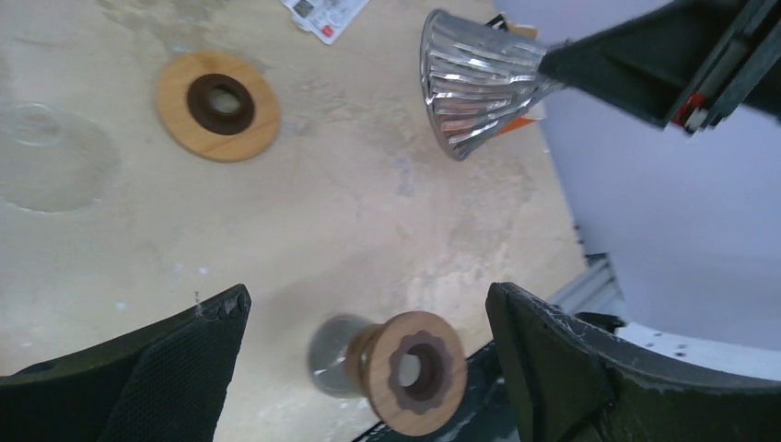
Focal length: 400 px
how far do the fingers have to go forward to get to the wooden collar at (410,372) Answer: 2.3 inches in the pointing direction.
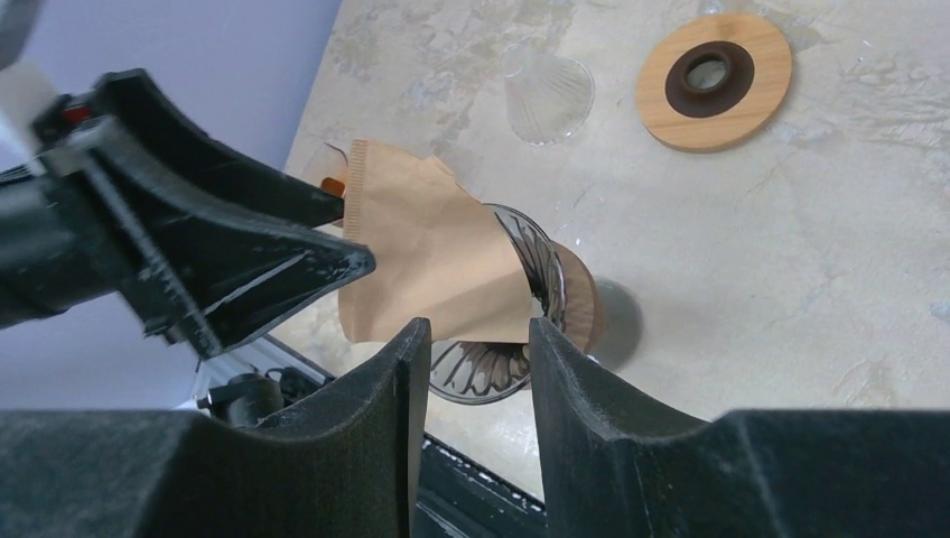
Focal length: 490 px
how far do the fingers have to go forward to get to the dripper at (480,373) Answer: 1.9 inches in the pointing direction.
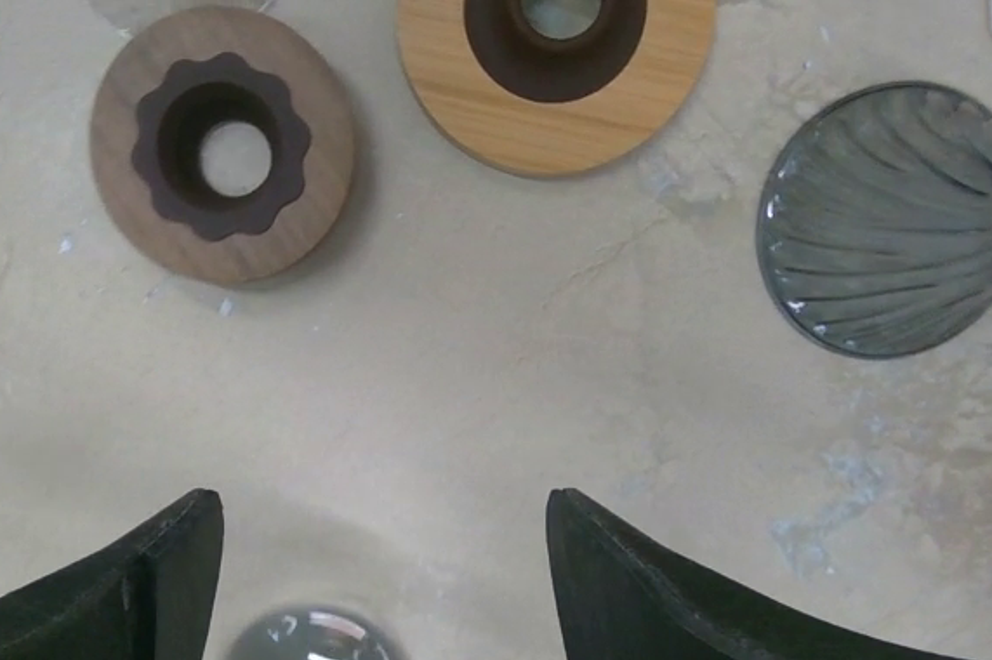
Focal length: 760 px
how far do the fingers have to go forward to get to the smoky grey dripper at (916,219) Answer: 6.5 inches in the pointing direction.
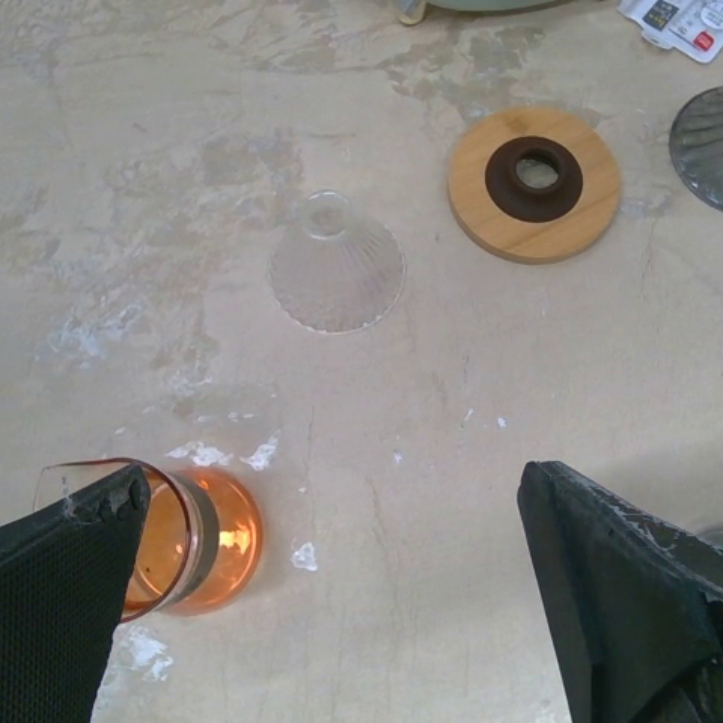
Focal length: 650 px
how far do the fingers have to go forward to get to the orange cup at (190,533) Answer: 2.2 inches in the pointing direction.
